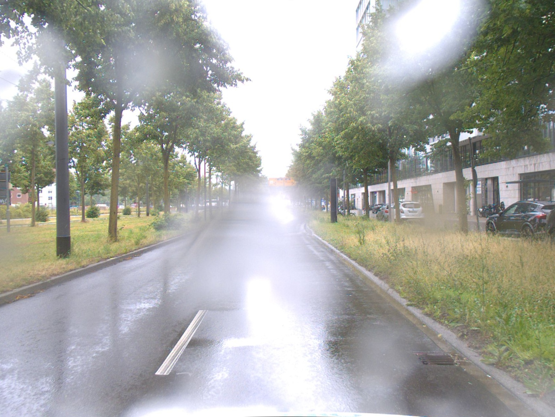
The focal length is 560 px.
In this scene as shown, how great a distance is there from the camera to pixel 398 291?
963 centimetres

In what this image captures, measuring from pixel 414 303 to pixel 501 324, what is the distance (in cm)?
271

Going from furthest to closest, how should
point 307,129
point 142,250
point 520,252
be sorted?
point 307,129
point 142,250
point 520,252

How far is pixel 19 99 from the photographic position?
37.5 meters

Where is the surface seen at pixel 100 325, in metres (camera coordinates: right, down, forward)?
(-2.23, 1.40, 7.12)

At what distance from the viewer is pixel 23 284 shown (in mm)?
9361

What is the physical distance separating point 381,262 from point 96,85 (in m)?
10.7

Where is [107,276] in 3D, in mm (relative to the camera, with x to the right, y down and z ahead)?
(-3564, 1340, 11785)

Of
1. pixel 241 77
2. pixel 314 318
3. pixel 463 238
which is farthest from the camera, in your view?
pixel 241 77

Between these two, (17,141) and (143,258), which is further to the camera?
(17,141)

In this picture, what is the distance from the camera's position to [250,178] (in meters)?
80.0

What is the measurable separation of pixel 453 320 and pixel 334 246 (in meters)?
12.1

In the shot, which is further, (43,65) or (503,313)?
(43,65)

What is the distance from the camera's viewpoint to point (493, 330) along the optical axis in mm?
5846

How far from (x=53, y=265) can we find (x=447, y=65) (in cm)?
974

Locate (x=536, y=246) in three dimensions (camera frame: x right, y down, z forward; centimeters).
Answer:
(576, 80, 1238)

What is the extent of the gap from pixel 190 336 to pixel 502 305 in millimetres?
3918

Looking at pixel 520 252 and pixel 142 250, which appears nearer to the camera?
pixel 520 252

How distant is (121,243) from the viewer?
61.1 ft

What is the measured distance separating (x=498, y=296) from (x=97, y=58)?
8.70m

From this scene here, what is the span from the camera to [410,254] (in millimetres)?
11190

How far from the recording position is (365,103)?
97.1ft

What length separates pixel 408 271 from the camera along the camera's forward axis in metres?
10.4
